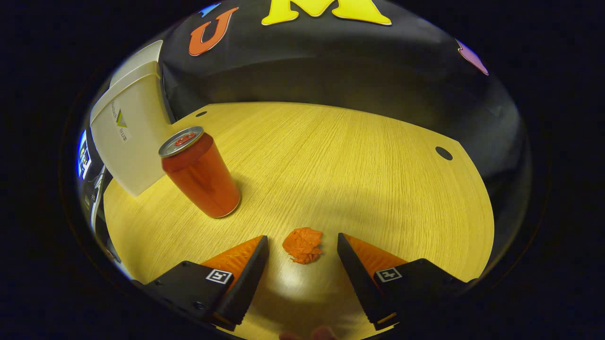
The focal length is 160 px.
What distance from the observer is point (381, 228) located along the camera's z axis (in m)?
0.145

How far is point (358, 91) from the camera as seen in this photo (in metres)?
0.333

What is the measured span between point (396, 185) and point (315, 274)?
171 millimetres

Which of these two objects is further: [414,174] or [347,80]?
[347,80]

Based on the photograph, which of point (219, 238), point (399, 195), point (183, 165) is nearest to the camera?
point (183, 165)

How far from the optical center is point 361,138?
10.99 inches

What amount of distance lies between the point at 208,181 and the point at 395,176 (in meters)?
0.245

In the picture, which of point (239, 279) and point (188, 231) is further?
point (188, 231)

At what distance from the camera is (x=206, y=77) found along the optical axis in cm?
38.7

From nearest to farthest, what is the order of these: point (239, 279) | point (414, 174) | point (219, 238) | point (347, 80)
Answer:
1. point (239, 279)
2. point (219, 238)
3. point (414, 174)
4. point (347, 80)

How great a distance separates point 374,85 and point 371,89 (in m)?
0.016

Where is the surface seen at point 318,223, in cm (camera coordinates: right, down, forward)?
(1.6, 6.0, 15.6)

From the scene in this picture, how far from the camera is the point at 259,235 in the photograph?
0.480 feet

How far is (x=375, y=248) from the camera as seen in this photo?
10.5cm

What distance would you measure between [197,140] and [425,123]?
52.4cm

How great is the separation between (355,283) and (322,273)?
0.046m

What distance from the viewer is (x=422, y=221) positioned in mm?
142

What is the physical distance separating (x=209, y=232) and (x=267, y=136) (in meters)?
0.223

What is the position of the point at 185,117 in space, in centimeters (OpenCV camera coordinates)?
(-53.2, -28.9, 47.2)

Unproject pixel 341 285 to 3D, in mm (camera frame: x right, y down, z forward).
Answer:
(35, 119, 102)

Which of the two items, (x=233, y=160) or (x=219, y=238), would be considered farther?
(x=233, y=160)

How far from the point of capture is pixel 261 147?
262 millimetres

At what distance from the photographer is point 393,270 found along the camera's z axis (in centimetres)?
6.2
